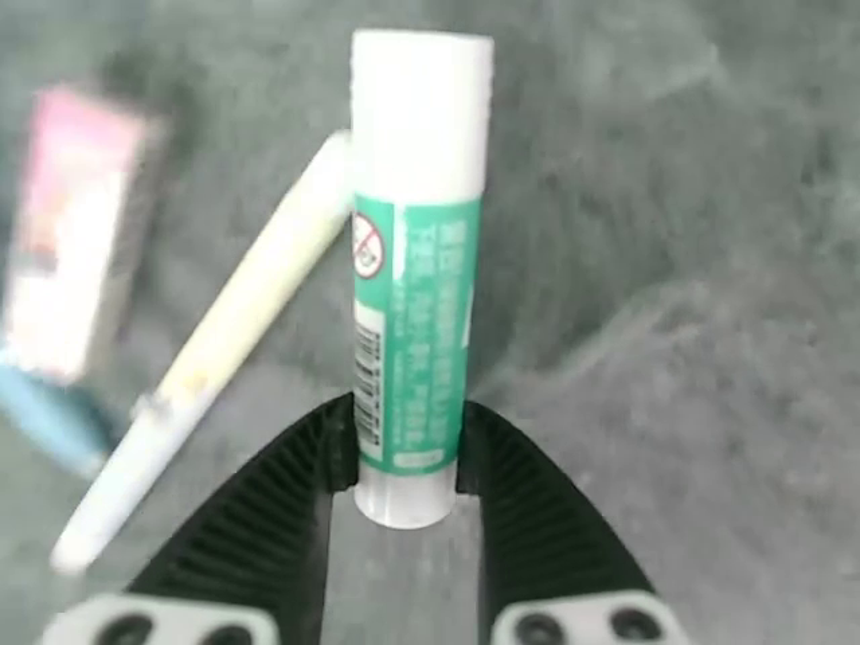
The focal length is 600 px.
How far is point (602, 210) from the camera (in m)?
0.12
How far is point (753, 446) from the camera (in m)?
0.15
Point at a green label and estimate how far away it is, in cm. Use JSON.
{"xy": [414, 255], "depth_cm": 9.5}
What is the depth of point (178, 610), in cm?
7.2
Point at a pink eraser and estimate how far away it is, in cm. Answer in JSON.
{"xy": [74, 230], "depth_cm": 11.4}
